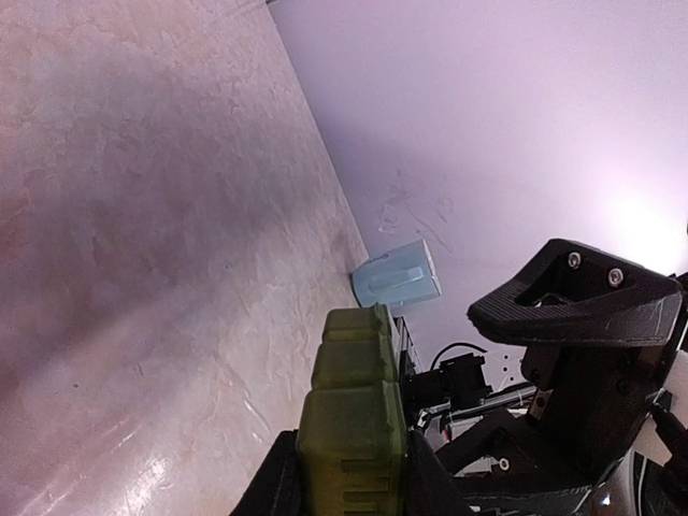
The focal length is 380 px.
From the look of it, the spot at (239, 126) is 13.2 in from the camera.
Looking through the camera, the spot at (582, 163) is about 25.2 in away.
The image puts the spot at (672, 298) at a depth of 3.7 in.
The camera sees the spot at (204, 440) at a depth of 6.9 in.
